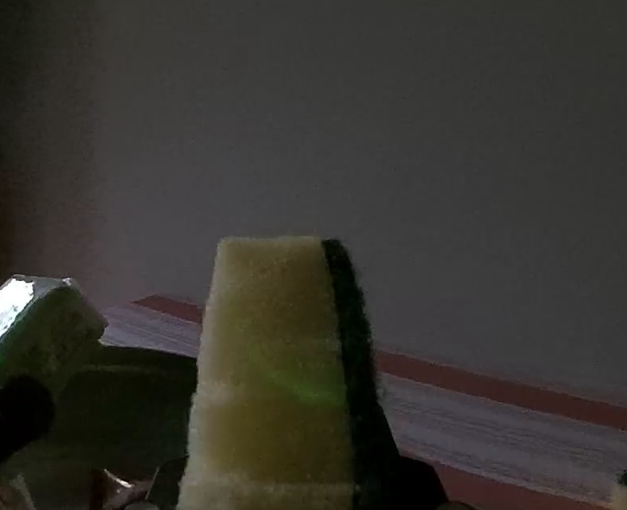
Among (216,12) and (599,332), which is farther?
(216,12)

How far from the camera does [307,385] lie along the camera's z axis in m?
0.087

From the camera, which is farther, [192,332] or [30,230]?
[30,230]

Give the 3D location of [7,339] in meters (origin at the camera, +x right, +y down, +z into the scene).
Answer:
(-0.103, 0.027, 0.142)

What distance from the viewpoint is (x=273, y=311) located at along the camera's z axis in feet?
0.333

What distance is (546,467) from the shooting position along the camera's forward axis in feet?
0.975

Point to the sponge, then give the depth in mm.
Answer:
(270,406), 83 mm

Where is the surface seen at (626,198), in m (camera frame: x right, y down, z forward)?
(0.284, -0.056, 0.384)

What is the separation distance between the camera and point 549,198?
42.2cm

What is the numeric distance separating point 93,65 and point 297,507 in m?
0.786

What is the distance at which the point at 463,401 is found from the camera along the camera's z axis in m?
0.406

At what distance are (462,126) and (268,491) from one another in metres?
0.442

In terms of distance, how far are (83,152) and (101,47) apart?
17.2cm

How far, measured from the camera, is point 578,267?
1.368 feet

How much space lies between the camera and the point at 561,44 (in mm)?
388

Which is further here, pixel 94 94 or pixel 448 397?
pixel 94 94

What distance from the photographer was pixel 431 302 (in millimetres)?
497

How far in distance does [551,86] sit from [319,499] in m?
0.443
